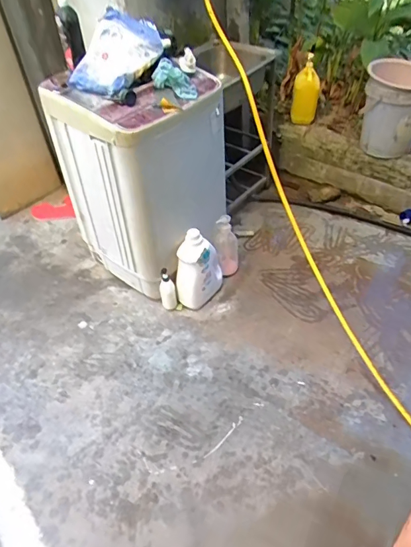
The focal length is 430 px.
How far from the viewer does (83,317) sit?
1.864 m

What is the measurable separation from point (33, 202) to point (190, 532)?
1826 millimetres

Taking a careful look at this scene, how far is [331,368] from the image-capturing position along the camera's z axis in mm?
1617

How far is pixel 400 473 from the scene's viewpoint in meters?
1.356

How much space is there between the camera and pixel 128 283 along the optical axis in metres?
1.958

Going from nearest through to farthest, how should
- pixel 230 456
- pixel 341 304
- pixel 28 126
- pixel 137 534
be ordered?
pixel 137 534, pixel 230 456, pixel 341 304, pixel 28 126

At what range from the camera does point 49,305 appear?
6.339 ft

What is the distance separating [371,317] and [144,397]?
0.988 m

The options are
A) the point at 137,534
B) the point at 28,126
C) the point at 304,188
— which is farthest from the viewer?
the point at 304,188

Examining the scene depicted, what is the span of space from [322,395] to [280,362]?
197mm

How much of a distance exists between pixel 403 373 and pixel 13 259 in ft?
5.945

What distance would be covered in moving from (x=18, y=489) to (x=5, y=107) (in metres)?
1.659

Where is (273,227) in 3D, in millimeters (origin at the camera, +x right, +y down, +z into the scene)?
(366, -247, 2325)

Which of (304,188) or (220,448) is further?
(304,188)

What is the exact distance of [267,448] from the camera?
1436mm

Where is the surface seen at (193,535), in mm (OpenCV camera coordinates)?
(-35, 779, 1274)

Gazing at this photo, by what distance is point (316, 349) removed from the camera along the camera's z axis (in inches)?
65.97

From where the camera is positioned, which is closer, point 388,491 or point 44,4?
point 388,491

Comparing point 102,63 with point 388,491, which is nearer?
point 388,491

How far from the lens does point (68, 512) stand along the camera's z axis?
132.7cm

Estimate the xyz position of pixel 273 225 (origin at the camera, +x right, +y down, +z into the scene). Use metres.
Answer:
(0.366, -0.262, 2.329)

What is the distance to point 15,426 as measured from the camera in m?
1.525

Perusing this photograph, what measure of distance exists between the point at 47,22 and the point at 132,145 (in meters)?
0.991
